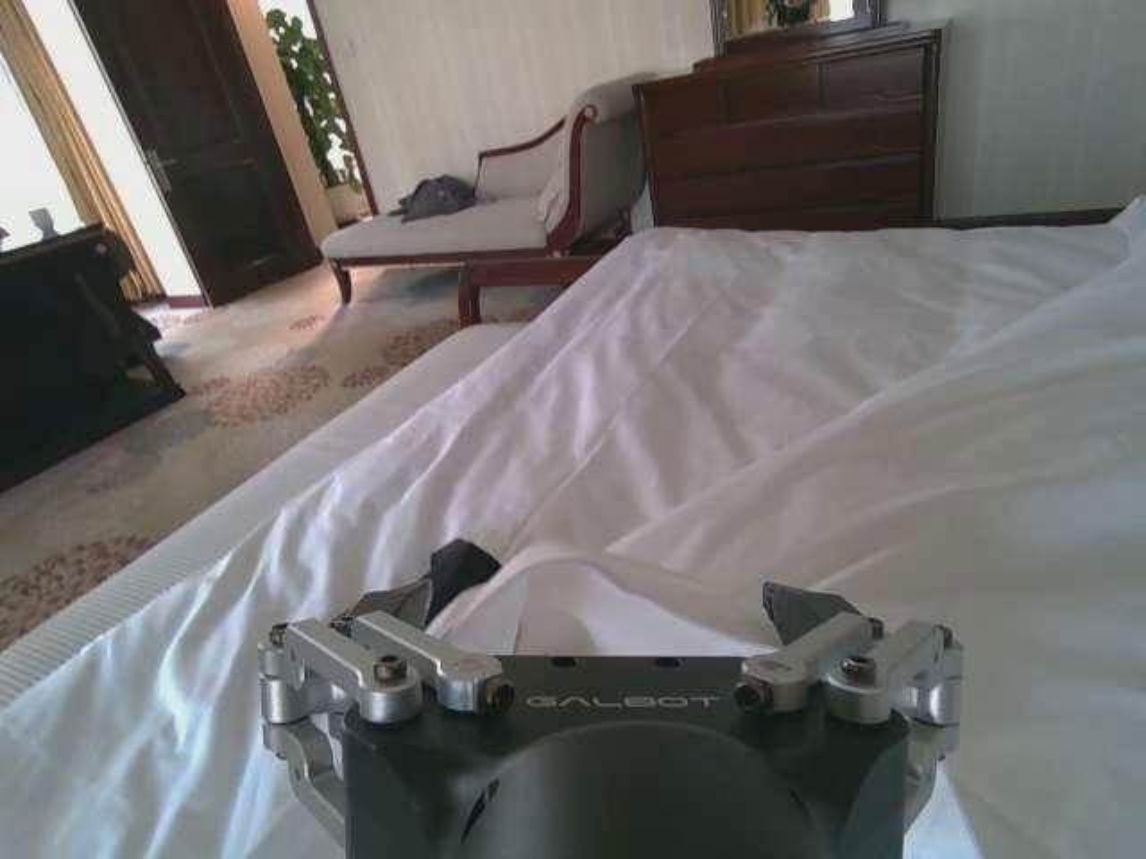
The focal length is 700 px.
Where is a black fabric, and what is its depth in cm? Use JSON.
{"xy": [443, 195], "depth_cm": 385.2}
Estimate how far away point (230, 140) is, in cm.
448.1
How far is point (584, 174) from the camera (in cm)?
297.5
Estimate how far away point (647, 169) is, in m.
3.149
